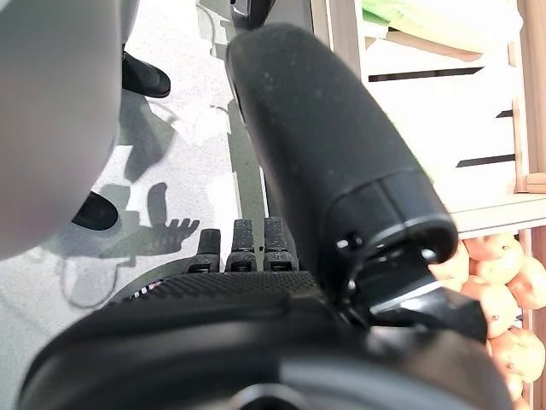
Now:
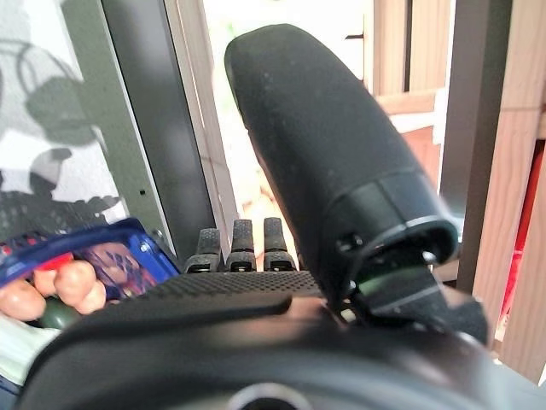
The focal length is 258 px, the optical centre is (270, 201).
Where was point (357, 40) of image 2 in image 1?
[510, 120]
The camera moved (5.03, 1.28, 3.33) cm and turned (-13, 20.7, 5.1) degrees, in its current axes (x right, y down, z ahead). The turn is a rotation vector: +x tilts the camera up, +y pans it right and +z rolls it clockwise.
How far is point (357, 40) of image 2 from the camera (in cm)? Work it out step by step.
Same point in image 1: (510, 120)
Lens distortion: small
Corrected for the turn = (510, 120) rotated by (13, -20.7, -5.1) degrees = (380, 61)
Parallax in x = 380 - 357 = 23 px
Pixels from centre = 380 - 270 = 110 px
Depth = (focal length × move right - pixels from centre × move ahead) / parallax = (258 × 5.03 - 110 × 3.33) / 23 = (1297.74 - 366.3) / 23 = 931.44 / 23 = 40.5 cm
